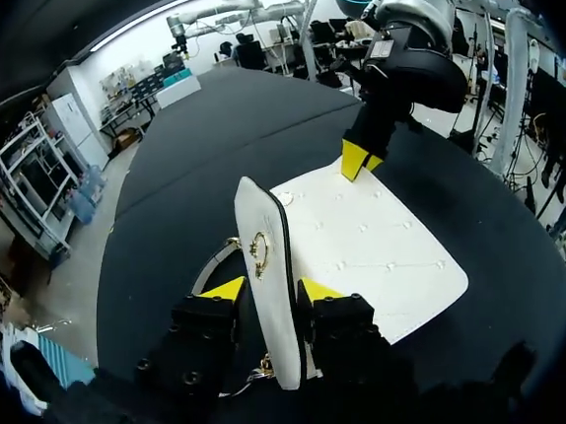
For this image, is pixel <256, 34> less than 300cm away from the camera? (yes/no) No.
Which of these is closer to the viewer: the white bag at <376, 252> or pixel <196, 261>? white bag at <376, 252>
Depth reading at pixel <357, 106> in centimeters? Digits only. 43.9
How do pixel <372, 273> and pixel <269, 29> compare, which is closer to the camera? pixel <372, 273>
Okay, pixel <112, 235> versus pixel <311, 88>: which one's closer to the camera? pixel <112, 235>
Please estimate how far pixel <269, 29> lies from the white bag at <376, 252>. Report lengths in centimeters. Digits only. 567.8
